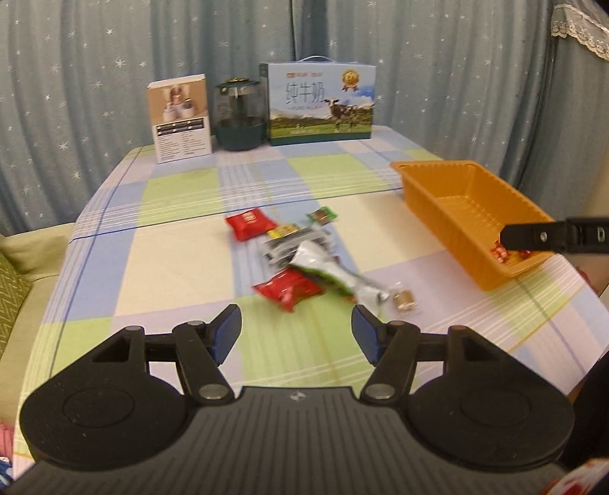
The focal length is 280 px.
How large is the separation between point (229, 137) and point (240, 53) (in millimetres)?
335

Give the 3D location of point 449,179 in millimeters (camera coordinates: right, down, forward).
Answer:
(283, -115, 469)

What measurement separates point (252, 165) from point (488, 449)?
58.4cm

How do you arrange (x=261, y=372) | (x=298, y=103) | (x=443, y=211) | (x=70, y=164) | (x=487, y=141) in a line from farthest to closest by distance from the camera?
1. (x=487, y=141)
2. (x=70, y=164)
3. (x=298, y=103)
4. (x=443, y=211)
5. (x=261, y=372)

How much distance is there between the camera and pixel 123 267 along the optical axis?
0.333m

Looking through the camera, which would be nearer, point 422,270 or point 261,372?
point 261,372

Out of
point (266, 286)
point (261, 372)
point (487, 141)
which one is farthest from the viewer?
point (487, 141)

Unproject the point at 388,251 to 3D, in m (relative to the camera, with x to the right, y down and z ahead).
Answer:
(0.122, 0.014, 0.366)

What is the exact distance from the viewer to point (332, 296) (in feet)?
1.007

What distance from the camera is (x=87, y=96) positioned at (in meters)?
0.601

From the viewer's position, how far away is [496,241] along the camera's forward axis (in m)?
0.362

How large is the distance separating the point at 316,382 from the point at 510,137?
136.7cm

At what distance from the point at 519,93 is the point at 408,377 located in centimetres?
144.0

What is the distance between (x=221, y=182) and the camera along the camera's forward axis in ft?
1.672

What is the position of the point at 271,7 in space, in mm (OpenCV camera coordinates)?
(-68, -622, 565)

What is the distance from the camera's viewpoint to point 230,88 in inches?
21.61

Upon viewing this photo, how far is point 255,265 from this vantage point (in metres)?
0.345

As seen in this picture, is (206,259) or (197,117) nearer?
(206,259)

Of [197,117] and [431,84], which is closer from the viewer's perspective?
[197,117]

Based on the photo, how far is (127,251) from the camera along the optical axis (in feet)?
1.171

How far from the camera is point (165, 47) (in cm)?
60.7

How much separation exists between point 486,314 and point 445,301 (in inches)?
2.21

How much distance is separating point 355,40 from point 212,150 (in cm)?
57.3
